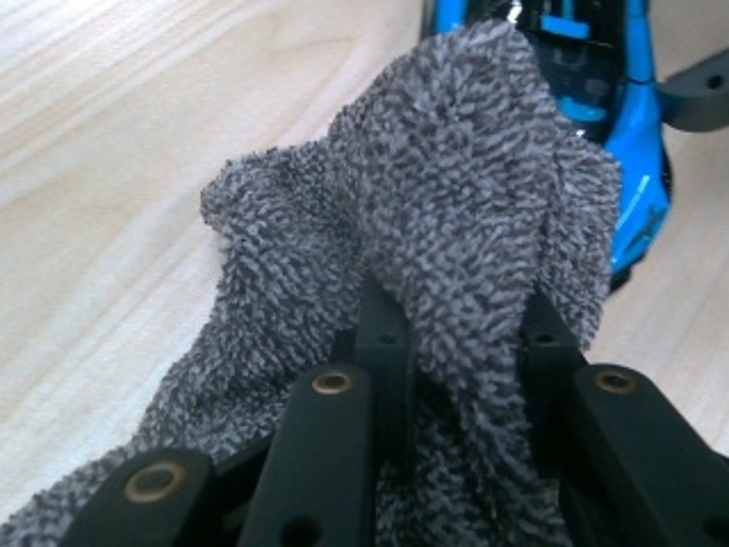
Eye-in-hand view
So how far away from us is the car at [627, 149] in this picture?
4.7 inches
Between the grey terry cloth at [440, 192] and the spot at pixel [206, 304], which is at greater depth?
the spot at pixel [206, 304]
Estimate how far the spot at pixel [408, 44] lies from the spot at pixel [206, 304] in the physical scene.
3.9 inches
Let me know whether the spot at pixel [611, 324] is farther from the camera than 10 inches. True or false?
false
